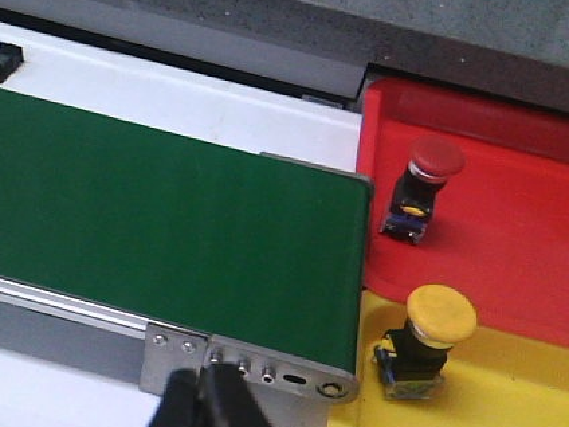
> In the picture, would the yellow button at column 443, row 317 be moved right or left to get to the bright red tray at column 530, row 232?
right
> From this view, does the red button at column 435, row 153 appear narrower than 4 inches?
yes
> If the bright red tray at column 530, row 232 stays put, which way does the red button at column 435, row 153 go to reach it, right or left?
right
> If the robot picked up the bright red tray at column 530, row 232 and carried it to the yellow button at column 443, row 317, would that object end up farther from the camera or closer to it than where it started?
closer
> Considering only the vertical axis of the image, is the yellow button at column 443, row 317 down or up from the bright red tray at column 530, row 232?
down
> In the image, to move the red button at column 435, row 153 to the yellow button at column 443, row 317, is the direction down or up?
down
